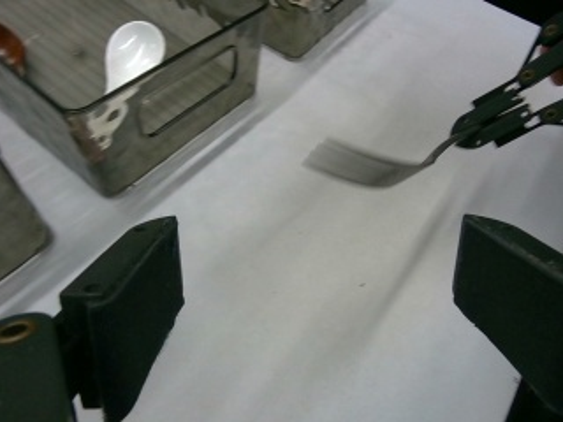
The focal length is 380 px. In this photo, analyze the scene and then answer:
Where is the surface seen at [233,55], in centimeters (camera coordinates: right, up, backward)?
(-3.2, 10.5, -25.7)

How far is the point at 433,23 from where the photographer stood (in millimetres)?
410

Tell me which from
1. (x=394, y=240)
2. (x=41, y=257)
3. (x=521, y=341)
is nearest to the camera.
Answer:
(x=521, y=341)

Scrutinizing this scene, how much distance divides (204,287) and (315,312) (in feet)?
0.220

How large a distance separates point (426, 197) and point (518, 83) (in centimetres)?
10.2

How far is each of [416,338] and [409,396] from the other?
0.033 meters

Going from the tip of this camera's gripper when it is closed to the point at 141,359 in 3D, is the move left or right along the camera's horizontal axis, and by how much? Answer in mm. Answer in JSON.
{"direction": "left", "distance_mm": 40}

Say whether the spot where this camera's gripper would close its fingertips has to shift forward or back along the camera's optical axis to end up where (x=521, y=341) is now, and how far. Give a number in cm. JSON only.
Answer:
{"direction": "back", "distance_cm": 3.5}

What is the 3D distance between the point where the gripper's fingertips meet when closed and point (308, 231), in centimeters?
14.1

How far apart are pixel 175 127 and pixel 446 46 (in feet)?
0.986

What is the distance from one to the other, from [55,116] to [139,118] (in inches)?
1.67

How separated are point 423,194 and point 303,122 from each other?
10.9 centimetres

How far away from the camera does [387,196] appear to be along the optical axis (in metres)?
0.278

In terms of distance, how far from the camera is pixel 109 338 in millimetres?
67

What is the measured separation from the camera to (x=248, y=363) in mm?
207

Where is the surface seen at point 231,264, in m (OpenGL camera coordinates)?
(-0.031, -0.033, -0.235)

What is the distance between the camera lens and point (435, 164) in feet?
0.989

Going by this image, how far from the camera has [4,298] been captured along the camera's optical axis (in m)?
0.207

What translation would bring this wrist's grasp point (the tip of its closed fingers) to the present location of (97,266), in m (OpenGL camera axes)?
(-0.048, -0.003, 0.038)

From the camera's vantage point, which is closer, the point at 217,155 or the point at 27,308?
the point at 27,308

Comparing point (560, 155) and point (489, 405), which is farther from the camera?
point (560, 155)

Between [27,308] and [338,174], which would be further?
[338,174]

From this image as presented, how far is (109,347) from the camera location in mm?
67

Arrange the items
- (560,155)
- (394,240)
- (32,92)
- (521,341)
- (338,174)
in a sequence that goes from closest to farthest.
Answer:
(521,341)
(32,92)
(394,240)
(338,174)
(560,155)

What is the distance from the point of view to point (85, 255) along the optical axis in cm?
22.6

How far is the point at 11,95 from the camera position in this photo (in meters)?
0.226

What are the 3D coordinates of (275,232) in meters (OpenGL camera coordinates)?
(-0.004, -0.014, -0.251)
